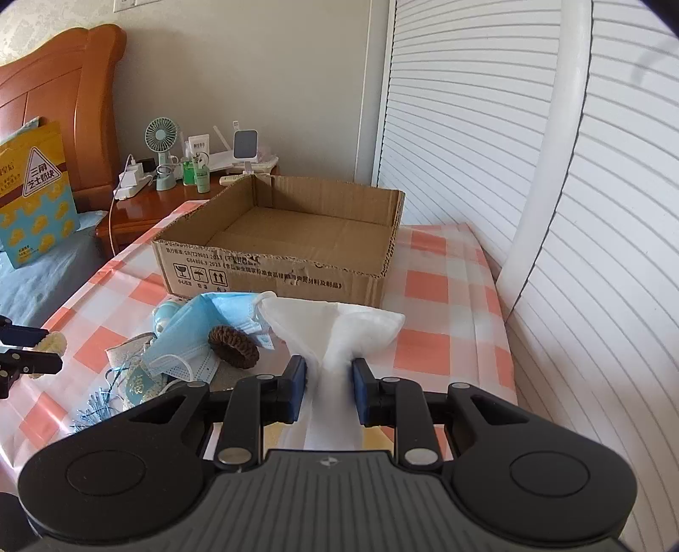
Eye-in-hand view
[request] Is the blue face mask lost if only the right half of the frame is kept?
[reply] yes
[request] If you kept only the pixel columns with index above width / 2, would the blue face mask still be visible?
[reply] no
